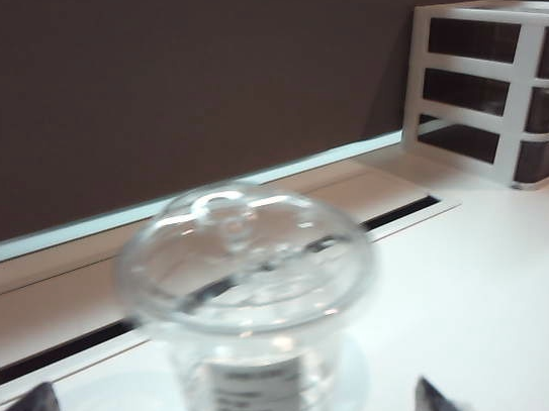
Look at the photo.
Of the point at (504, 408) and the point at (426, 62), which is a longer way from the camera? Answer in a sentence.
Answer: The farther one is the point at (426, 62).
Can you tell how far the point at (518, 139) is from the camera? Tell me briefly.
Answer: Looks like 428 millimeters.
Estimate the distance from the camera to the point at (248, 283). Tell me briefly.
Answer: Approximately 150 millimeters.
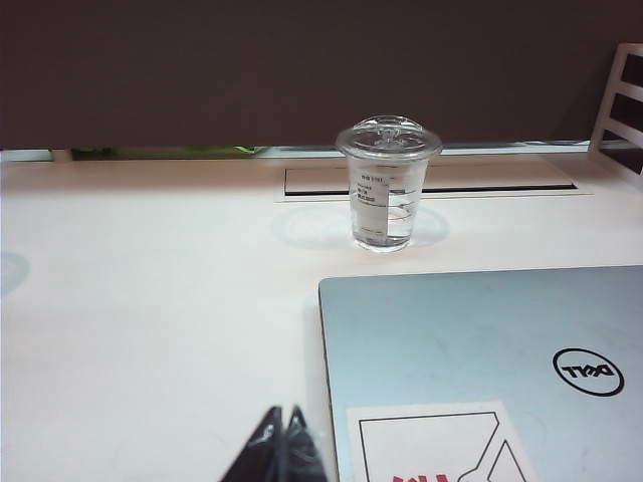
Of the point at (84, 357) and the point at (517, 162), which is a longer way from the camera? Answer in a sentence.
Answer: The farther one is the point at (517, 162).
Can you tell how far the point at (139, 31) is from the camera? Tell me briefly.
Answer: Looks like 573 millimeters.
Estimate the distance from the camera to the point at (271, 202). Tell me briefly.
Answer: Approximately 545 millimeters.
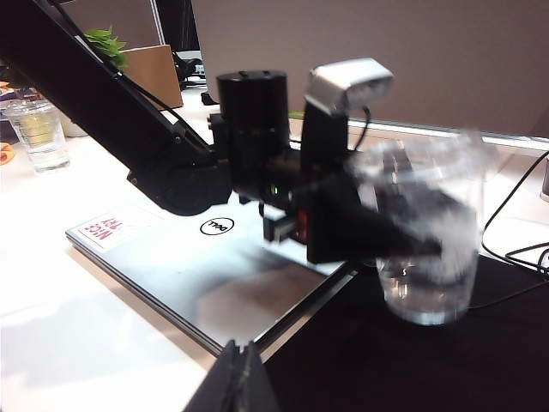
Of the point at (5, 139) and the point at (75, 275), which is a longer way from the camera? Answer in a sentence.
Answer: The farther one is the point at (5, 139).
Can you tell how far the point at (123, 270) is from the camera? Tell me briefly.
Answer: Looks like 389 millimeters.
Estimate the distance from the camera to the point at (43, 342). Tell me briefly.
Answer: Approximately 336 millimeters.
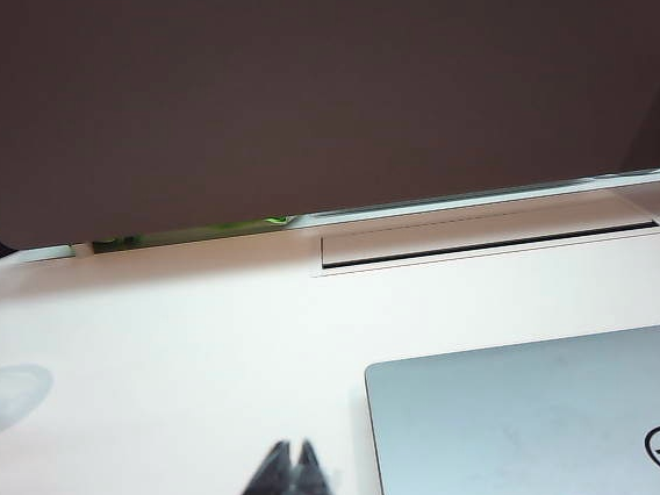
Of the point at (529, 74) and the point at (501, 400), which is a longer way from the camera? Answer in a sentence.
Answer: The farther one is the point at (529, 74).
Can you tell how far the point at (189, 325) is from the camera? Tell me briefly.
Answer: Looks like 503 millimeters.
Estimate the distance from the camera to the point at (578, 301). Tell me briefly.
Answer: Approximately 454 millimeters.
